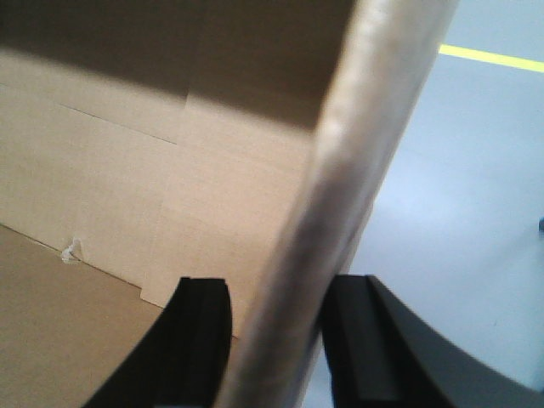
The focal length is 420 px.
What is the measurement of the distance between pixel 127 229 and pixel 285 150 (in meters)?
0.152

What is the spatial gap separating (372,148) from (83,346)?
0.268 meters

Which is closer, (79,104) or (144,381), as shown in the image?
(144,381)

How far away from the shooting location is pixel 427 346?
80mm

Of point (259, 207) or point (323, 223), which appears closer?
point (323, 223)

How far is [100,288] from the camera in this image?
34.6cm

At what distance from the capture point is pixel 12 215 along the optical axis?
1.277ft

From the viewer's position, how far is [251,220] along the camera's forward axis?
0.322 metres

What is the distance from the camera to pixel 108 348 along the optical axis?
28.6 cm

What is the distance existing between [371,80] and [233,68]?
244 mm

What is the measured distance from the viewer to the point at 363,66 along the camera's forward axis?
0.082 metres

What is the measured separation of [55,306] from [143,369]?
0.894ft

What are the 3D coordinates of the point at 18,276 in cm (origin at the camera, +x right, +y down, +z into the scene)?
(-19.8, 6.8, 33.4)

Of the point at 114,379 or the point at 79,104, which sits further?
the point at 79,104

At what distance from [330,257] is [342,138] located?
1.06 inches

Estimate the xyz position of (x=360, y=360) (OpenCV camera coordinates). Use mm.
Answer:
(18, 34, 86)

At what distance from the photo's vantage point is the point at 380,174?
0.109 m

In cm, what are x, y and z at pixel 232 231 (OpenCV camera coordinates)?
(-3.1, 3.2, 32.8)

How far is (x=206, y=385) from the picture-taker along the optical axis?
76 millimetres

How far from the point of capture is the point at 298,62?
0.971 feet

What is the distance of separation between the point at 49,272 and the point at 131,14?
0.216 metres
